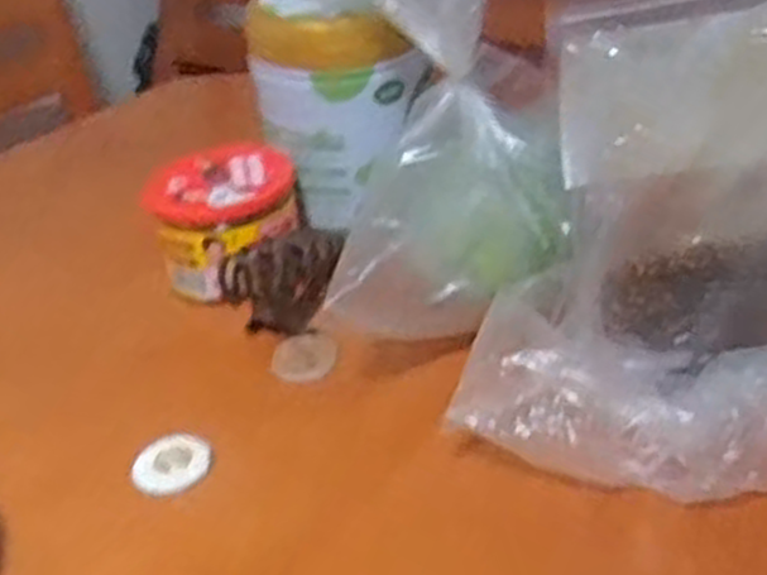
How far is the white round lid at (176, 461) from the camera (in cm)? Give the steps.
Edges: (131, 465), (212, 465)
Physical size ≈ 4.5 cm
Apparent size = 212 - 131 = 81 px
Focal length ≈ 1010 px
Distance from the camera = focal length · physical size / apparent size = 1010 · 4.5 / 81 = 56.1 cm
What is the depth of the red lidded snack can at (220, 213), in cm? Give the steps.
Edges: (220, 145), (220, 301)
Physical size ≈ 11.2 cm
Apparent size = 301 - 145 = 156 px
Distance from the camera = focal length · physical size / apparent size = 1010 · 11.2 / 156 = 72.5 cm
